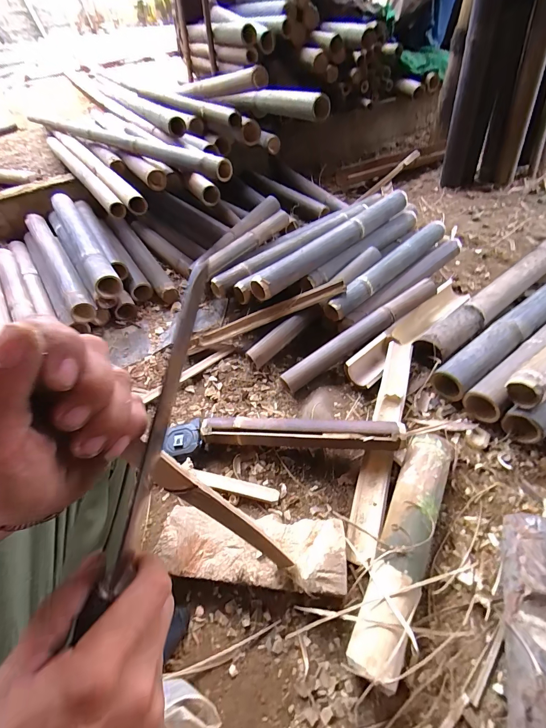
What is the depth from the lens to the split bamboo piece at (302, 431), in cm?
62.9
